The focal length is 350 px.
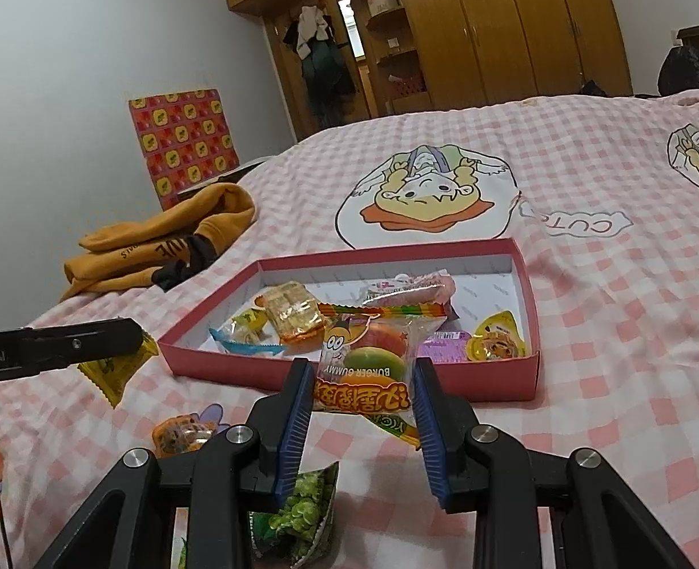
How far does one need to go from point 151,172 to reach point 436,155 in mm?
1868

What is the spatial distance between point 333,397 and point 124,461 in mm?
73

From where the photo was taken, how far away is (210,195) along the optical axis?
577mm

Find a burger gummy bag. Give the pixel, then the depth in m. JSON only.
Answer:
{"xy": [373, 362], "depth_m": 0.116}

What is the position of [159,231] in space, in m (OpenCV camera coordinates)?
(-0.350, -0.094, 0.575)

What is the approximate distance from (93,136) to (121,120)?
0.230m

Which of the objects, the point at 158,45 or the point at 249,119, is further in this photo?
the point at 249,119

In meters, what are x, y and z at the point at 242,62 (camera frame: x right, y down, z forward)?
(-0.976, -1.965, 2.576)

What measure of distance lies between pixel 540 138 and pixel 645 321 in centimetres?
47.2

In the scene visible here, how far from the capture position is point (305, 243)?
46.1 centimetres

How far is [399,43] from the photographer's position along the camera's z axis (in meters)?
2.550

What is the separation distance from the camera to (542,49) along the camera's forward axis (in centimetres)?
182.5

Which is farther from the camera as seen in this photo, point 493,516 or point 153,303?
point 153,303

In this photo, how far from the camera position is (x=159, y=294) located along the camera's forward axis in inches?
19.14

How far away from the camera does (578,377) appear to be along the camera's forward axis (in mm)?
163

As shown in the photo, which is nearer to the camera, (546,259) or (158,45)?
(546,259)

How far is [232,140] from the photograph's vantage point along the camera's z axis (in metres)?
2.506

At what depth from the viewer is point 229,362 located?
0.229 metres
